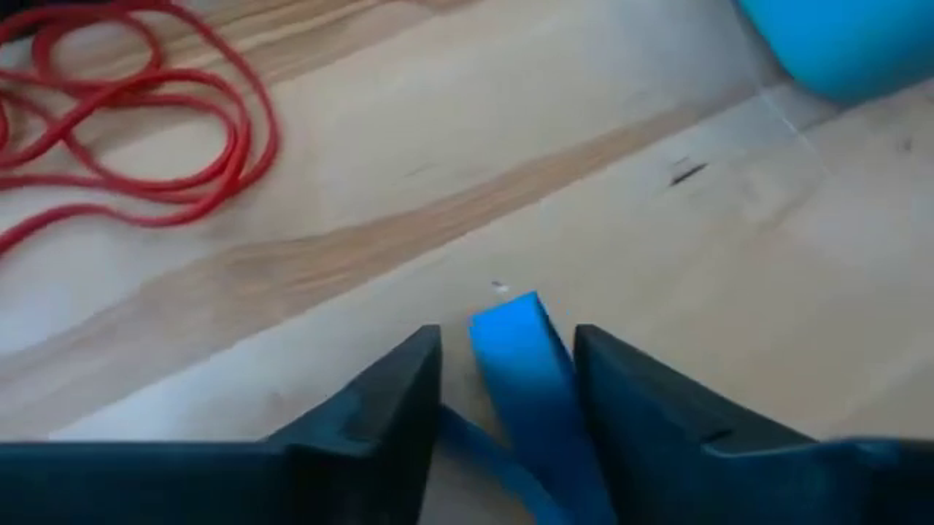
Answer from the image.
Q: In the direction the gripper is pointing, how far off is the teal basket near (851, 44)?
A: 33 millimeters
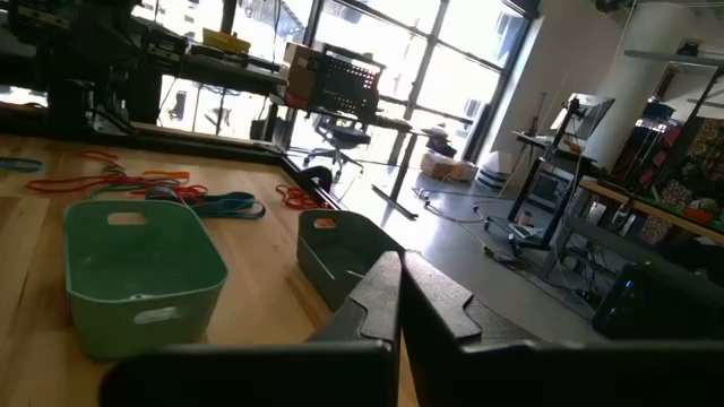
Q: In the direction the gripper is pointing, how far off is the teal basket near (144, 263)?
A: 221 millimeters
